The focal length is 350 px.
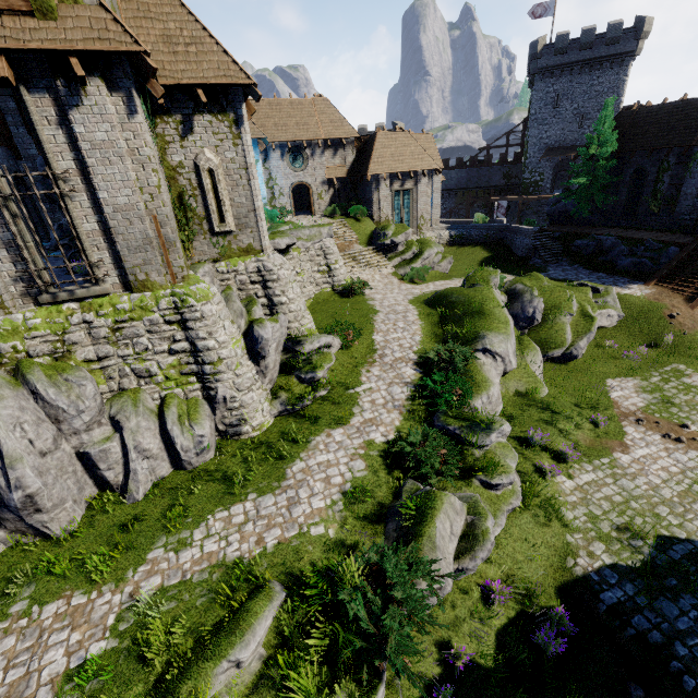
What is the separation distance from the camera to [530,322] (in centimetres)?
1919

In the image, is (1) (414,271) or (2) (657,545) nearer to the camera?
(2) (657,545)

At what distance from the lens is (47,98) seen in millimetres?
8336

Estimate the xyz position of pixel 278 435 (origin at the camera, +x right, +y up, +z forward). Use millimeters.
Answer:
(-2398, -2956, 11898)

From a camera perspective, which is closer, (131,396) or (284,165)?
(131,396)

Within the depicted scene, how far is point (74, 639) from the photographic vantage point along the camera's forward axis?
7.03 metres

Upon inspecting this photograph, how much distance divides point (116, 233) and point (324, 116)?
87.1 feet

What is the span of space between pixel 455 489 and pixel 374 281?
17.4m

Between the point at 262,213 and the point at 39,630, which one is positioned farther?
the point at 262,213

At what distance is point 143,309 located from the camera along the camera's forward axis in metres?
10.4

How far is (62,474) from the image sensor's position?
933 centimetres

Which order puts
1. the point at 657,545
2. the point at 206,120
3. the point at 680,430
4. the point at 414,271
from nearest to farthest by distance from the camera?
the point at 657,545
the point at 206,120
the point at 680,430
the point at 414,271

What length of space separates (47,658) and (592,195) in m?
43.0

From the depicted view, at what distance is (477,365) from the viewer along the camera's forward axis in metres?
14.6

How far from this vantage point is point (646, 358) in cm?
1831

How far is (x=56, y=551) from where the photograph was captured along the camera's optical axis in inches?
344

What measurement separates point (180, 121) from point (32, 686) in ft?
48.9

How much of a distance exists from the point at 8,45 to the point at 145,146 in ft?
9.33

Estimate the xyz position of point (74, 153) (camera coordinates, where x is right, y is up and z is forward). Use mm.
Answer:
(-6981, 4983, 8883)

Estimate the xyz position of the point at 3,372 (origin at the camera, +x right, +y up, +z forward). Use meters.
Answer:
(-9.43, -0.64, 9.54)

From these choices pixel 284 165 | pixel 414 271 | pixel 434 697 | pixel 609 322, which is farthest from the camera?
pixel 284 165

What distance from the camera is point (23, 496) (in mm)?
8281

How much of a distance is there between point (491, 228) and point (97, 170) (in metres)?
32.7
